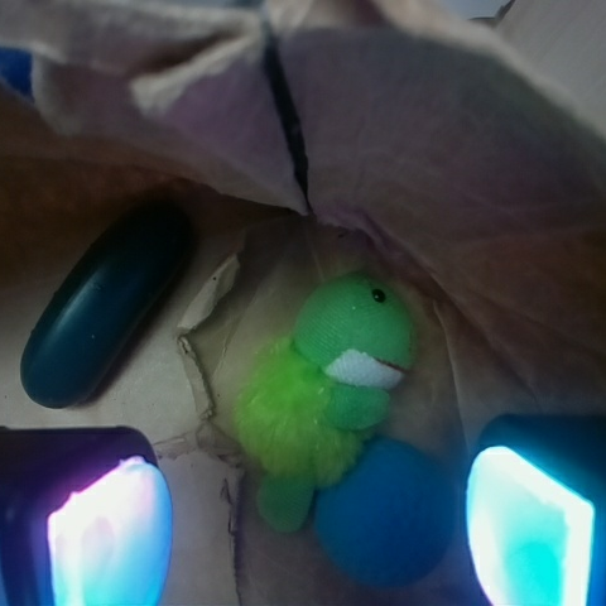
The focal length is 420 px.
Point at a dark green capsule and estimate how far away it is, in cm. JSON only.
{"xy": [104, 304], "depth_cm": 12.1}
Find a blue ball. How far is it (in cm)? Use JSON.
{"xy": [389, 511], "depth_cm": 10.9}
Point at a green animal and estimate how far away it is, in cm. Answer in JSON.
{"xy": [326, 392], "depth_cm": 10.7}
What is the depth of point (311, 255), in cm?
14.1
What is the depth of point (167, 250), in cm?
13.0
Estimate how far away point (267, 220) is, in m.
0.14
